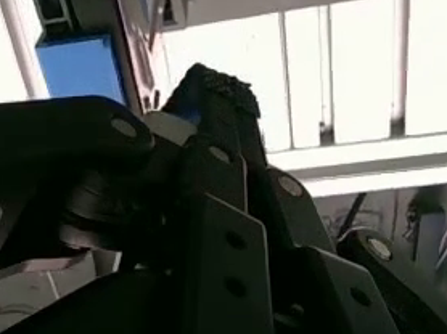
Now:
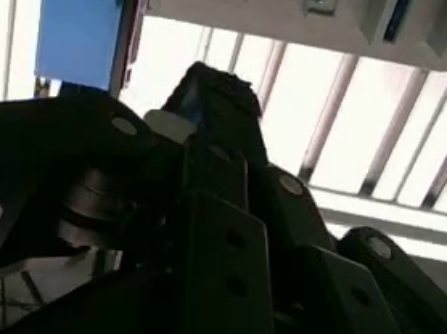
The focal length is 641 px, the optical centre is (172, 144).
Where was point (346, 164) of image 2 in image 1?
[436, 106]
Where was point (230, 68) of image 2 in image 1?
[282, 48]
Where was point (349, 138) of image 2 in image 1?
[430, 76]
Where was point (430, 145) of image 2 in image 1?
out of view
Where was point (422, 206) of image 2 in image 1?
out of view
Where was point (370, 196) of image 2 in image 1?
out of view
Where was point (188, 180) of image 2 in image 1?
on the gripper
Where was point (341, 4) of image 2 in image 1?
out of view
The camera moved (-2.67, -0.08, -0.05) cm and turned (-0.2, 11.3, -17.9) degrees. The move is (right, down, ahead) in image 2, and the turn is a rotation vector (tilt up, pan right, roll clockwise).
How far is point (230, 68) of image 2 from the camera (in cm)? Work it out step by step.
In image 1: (282, 48)
Lens distortion: small
Without the rotation = (282, 48) rotated by (0.2, -11.3, 17.9) degrees = (181, 66)
Shift in x = 181 − 230 = -49 px
Pixels from centre = 181 − 172 = 9 px
Depth = (focal length × move right − pixels from centre × move ahead) / shift = (641 × (-2.67) − 9 × (-0.05)) / (-49) = (-1711.47 − (-0.45)) / (-49) = -1711.02 / (-49) = 34.9 cm
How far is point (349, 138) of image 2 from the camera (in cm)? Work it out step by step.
In image 1: (430, 76)
Lens distortion: small
Without the rotation = (430, 76) rotated by (0.2, -11.3, 17.9) degrees = (302, 137)
Shift in x = 302 − 349 = -47 px
Pixels from centre = 302 − 172 = 130 px
Depth = (focal length × move right − pixels from centre × move ahead) / shift = (641 × (-2.67) − 130 × (-0.05)) / (-47) = (-1711.47 − (-6.5)) / (-47) = -1704.97 / (-47) = 36.3 cm
